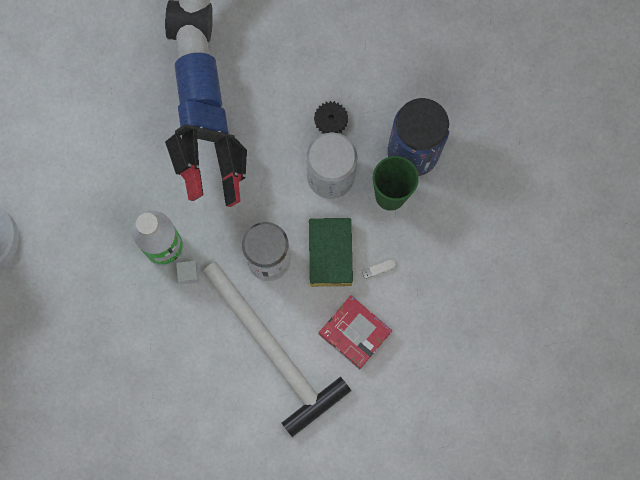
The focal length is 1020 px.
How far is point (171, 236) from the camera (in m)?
1.44
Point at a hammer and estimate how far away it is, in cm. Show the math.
Pixel: (278, 357)
Opposite edges: (206, 267), (321, 413)
Apparent span = √((321 − 206)² + (413 − 267)²) = 186 px
Actual span ≈ 27.6 cm
Depth = focal length × actual span ÷ apparent span = 1020 × 27.6 ÷ 186 = 151.4 cm
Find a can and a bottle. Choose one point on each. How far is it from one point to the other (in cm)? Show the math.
Can: at (266, 251), depth ≈ 143.4 cm
Bottle: at (157, 238), depth ≈ 142.2 cm
Difference in the image plane ≈ 15.2 cm
Depth difference = 143.4 − 142.2 = 1.2 cm
Total distance = √(difference in the image plane² + depth difference²) = √(15.2² + 1.2²) = 15.2 cm
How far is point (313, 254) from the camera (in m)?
1.52
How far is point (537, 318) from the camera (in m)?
1.54
